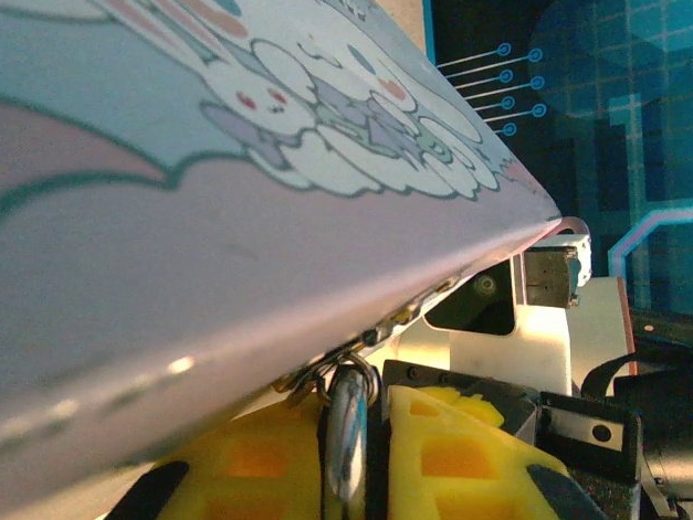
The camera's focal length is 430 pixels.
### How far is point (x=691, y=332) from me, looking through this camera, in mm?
about 389 mm

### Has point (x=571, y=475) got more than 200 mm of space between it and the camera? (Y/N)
N

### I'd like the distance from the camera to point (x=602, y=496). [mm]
about 141 mm

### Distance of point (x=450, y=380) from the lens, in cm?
about 17.5 cm

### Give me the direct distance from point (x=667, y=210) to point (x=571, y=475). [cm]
about 49.5 cm

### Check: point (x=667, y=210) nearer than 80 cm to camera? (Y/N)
Y

